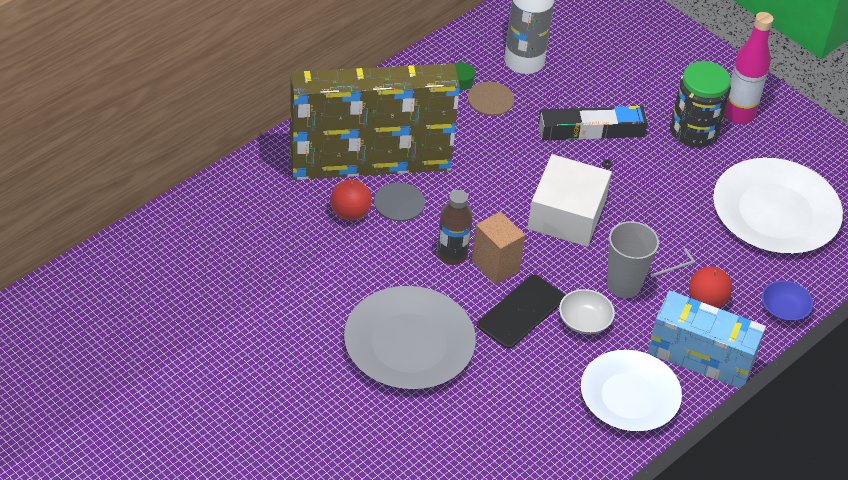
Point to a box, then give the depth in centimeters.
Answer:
(705, 339), 290.8 centimeters

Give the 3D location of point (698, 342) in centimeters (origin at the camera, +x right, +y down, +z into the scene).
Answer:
(43.4, 16.2, 292.0)

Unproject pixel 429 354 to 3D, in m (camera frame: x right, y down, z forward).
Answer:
(0.009, 0.183, 2.957)

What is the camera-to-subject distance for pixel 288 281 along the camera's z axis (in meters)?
3.04

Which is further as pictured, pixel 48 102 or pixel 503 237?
pixel 503 237

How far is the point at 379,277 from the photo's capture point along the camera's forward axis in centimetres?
306.3

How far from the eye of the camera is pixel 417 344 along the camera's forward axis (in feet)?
9.74

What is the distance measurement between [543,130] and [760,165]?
0.39 metres

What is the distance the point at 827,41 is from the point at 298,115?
6.873 ft

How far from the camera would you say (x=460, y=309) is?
9.848ft

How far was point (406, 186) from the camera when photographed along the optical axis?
319.9 cm

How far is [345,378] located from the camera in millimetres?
2919

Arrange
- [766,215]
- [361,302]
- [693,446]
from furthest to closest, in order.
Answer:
[766,215] → [361,302] → [693,446]

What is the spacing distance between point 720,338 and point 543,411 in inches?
11.86

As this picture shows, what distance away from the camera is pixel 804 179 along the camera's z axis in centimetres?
325.8

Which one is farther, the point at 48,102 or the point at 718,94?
the point at 718,94

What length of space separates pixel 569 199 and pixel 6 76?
964 mm

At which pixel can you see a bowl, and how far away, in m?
[787, 300], 3.080 m

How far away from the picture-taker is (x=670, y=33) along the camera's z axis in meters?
3.51
